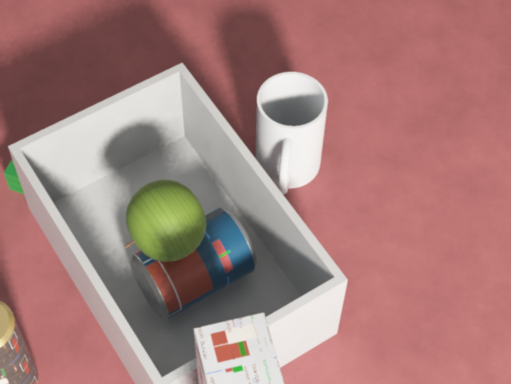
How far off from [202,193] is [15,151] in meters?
0.216

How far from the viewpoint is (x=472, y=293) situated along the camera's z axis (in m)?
1.064

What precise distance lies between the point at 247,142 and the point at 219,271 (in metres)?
0.206

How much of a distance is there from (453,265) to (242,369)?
0.378m

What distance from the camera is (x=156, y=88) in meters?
1.062

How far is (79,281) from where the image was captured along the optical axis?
3.326ft

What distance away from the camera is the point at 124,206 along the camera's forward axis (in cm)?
111.0

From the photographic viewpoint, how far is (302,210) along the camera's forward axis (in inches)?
43.89

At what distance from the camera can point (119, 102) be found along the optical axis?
3.424 feet

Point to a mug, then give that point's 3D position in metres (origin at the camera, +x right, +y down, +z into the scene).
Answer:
[286, 142], at (0.031, -0.051, 1.042)

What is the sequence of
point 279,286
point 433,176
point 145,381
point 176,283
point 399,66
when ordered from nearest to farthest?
point 145,381 < point 176,283 < point 279,286 < point 433,176 < point 399,66

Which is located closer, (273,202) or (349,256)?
(273,202)

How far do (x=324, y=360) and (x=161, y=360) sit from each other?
0.535 ft

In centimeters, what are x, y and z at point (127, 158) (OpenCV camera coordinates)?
(-14.2, -3.7, 113.0)

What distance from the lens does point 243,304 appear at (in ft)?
3.447

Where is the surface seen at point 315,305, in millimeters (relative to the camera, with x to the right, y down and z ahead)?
(56, 104, 939)

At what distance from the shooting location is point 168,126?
112.8 cm

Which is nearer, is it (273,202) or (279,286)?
(273,202)
